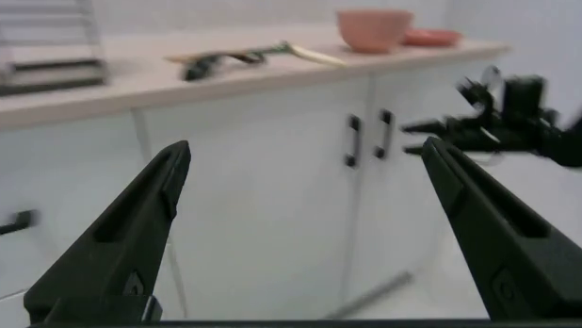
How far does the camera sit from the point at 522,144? Looks like 19.0 inches.
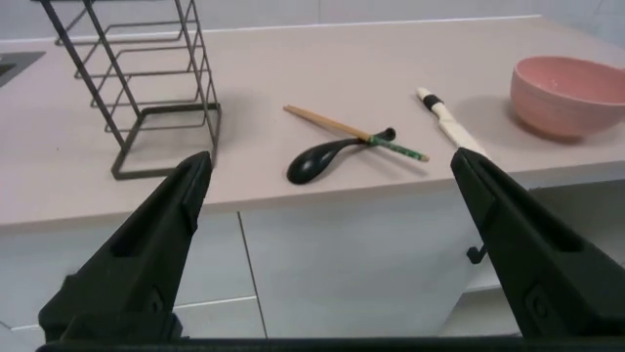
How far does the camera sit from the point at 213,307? Looks like 19.8 inches.
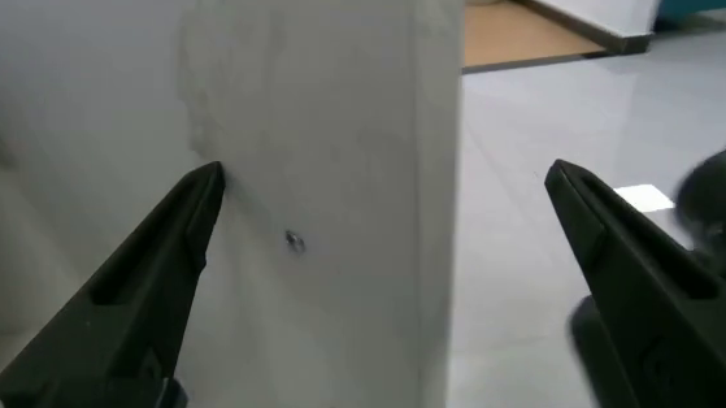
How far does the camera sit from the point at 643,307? Looks like 3.3 inches.
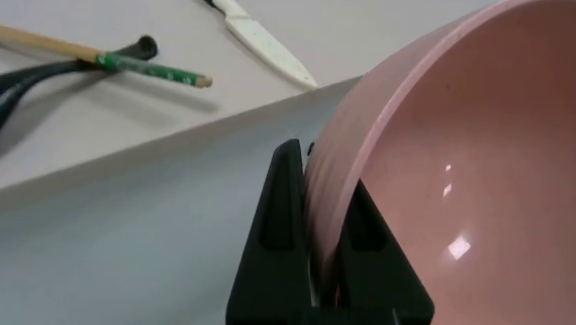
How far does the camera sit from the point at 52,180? Looks like 7.3 inches.
